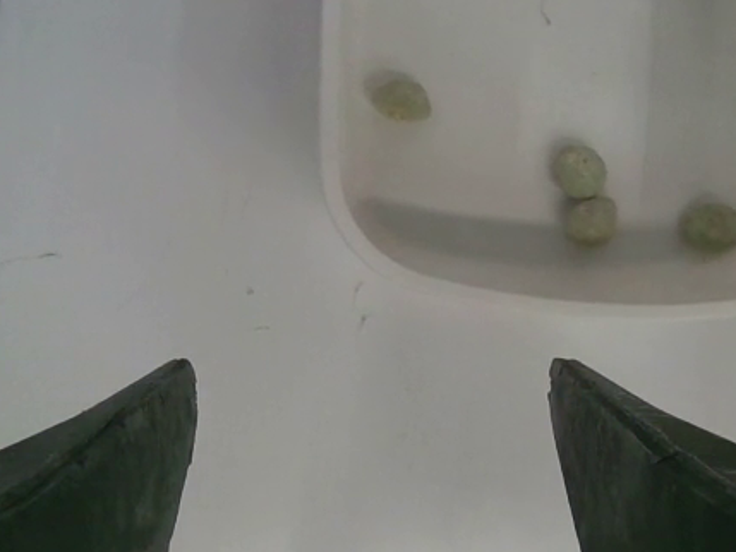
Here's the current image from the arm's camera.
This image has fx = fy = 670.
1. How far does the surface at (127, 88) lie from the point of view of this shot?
381 mm
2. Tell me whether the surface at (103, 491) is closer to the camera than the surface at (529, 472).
yes
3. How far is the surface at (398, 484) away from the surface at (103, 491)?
299 mm
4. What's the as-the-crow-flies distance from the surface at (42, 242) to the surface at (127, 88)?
99 mm
